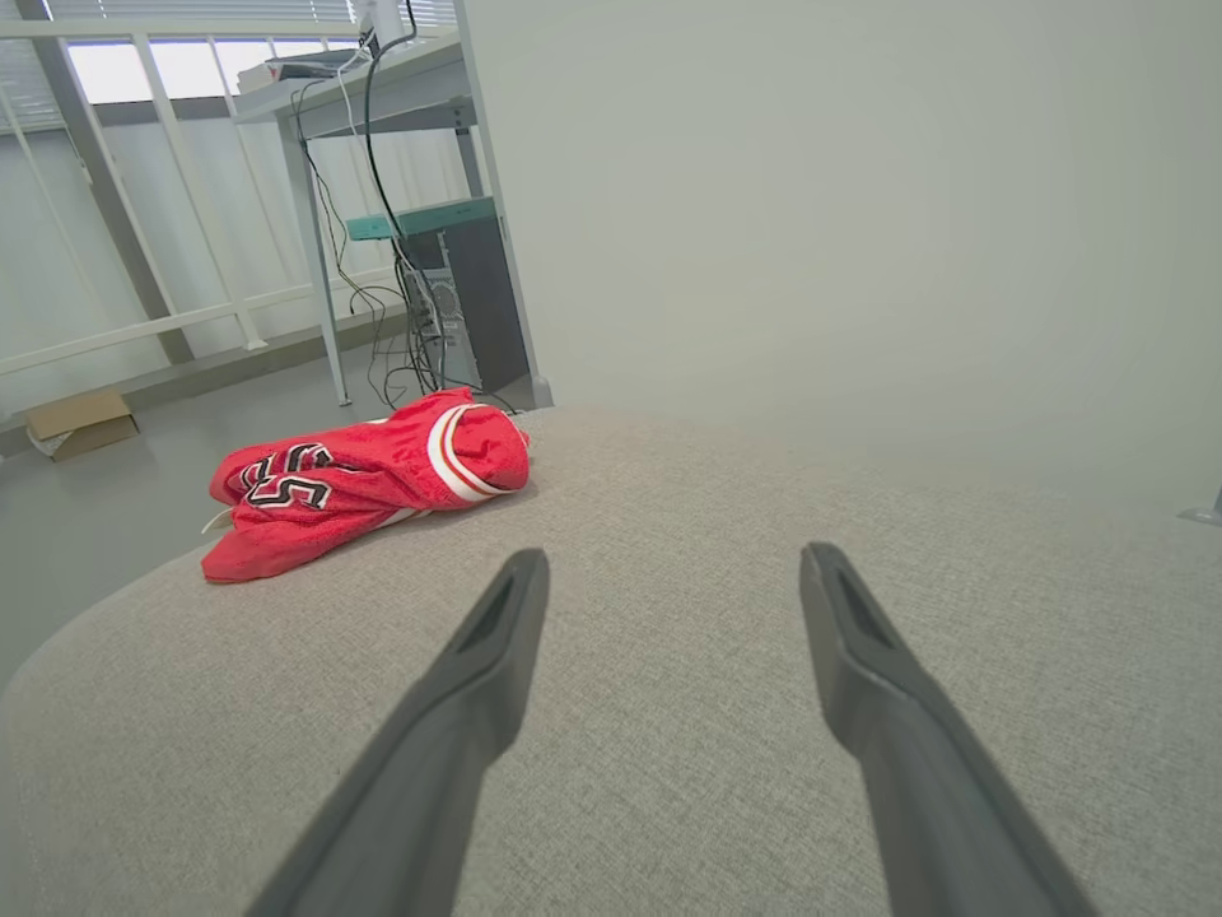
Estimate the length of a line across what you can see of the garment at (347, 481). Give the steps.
Physical size ~ 18.7 cm
Edge pixels: (231, 521), (514, 426)
Apparent size = sqrt((514 - 231)**2 + (521 - 426)**2) = 299 px
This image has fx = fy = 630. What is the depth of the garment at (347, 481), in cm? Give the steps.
Depth = focal length * physical size / apparent size = 630 * 18.7 / 299 = 39.4 cm
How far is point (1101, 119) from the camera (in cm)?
48.9
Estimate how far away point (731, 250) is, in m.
0.766
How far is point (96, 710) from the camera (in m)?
0.306
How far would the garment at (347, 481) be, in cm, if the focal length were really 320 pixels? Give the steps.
Depth = focal length * physical size / apparent size = 320 * 18.7 / 299 = 20.0 cm
